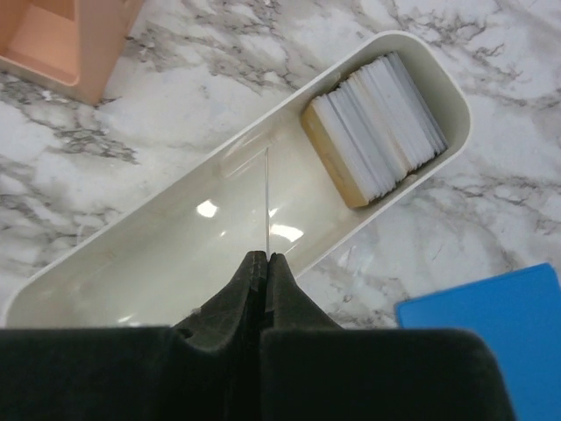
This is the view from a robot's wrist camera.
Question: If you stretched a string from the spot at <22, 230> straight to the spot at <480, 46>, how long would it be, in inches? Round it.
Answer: Roughly 17 inches

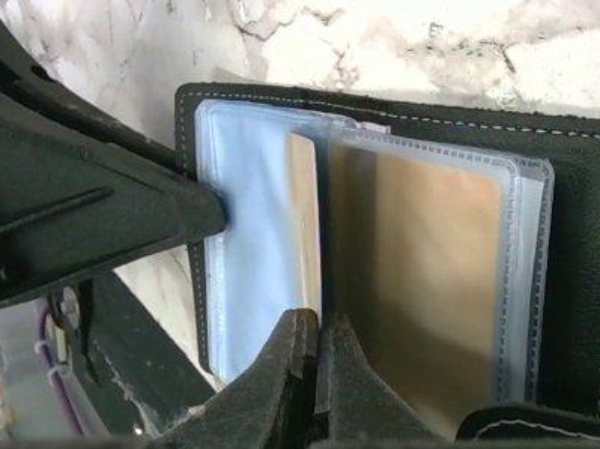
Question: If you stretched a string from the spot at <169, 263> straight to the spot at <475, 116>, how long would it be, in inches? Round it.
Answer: Roughly 7 inches

